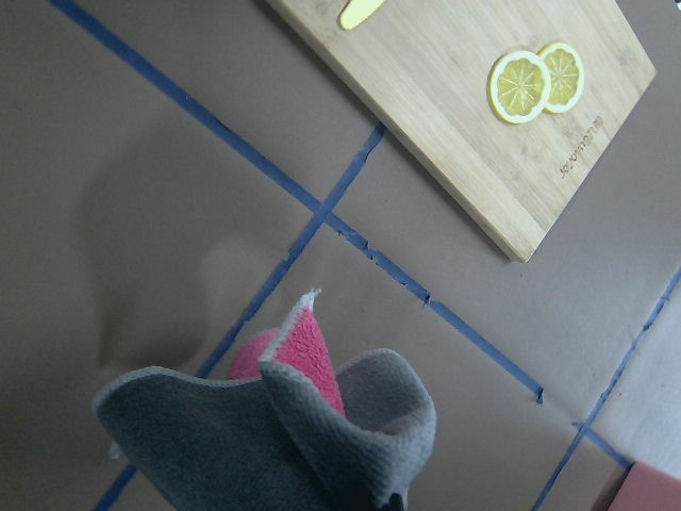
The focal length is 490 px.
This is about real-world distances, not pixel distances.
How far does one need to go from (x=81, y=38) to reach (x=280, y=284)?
0.208m

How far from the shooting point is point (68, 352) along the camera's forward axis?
33.0 centimetres

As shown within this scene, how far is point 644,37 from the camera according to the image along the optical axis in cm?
48.8

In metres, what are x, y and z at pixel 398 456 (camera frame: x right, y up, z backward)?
(0.018, -0.063, -0.157)

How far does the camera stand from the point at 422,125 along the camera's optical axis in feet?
1.280

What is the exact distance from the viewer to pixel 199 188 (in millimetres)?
347

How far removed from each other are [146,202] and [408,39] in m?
0.226

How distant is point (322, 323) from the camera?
400 millimetres

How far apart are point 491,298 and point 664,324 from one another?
260 mm

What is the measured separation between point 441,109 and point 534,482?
40.1 centimetres

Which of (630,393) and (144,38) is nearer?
(144,38)

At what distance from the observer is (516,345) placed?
485 millimetres

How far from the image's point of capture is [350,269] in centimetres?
40.2

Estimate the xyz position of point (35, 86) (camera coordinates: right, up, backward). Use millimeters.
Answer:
(-186, 105, -300)

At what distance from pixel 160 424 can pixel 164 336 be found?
149mm

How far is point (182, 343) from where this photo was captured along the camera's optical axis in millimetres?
358

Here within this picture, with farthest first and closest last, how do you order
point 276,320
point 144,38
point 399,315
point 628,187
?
point 628,187
point 399,315
point 276,320
point 144,38

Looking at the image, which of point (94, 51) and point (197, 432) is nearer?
point (197, 432)

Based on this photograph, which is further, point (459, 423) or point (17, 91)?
point (459, 423)

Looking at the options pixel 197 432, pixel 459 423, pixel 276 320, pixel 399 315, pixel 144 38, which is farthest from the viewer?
pixel 459 423

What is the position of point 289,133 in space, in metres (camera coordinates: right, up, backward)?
(-0.038, 0.092, -0.365)

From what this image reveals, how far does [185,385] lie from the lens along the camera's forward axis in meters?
0.210

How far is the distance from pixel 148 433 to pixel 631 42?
519 millimetres
